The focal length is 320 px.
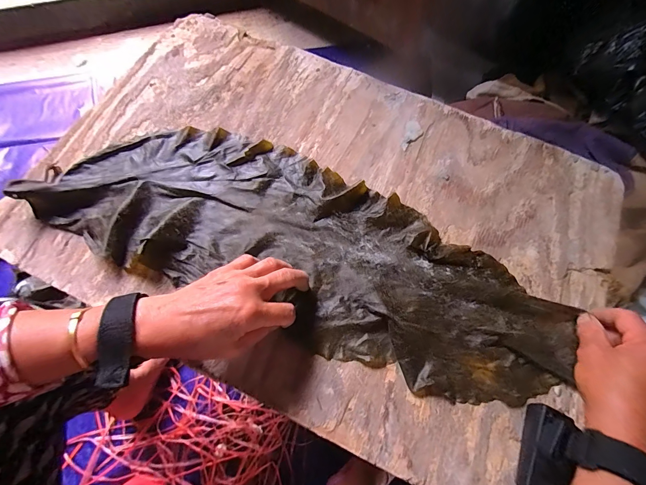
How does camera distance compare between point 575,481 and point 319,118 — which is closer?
point 575,481

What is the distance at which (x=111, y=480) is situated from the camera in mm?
645

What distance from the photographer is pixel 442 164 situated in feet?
1.380

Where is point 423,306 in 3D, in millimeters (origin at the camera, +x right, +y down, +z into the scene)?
(112, 70, 347)

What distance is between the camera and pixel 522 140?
43.2cm

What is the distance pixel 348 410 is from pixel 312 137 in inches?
13.35

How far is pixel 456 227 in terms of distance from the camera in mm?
384

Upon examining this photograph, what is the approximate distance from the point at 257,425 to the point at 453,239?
550 mm

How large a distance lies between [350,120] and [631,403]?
41.8 centimetres

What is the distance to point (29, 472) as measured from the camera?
1.104 feet

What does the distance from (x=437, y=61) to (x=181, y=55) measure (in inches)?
31.83

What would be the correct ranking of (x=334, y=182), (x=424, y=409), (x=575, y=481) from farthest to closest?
(x=334, y=182), (x=424, y=409), (x=575, y=481)

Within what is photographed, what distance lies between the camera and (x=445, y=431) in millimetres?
304

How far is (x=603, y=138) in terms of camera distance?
60.7 centimetres

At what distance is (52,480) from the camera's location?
0.354 m

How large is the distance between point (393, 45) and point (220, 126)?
31.57 inches

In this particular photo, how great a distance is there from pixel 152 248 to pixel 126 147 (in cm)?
16.9

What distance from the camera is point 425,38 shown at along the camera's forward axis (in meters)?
0.955

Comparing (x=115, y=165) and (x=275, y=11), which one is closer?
(x=115, y=165)

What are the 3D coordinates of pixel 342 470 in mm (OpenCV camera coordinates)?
(39, 436, 609)

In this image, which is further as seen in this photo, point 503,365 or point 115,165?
point 115,165

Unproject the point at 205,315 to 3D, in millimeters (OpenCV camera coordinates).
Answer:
(-97, 61, 275)

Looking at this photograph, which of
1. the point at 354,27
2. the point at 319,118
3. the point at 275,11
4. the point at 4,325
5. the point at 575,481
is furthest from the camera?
the point at 275,11
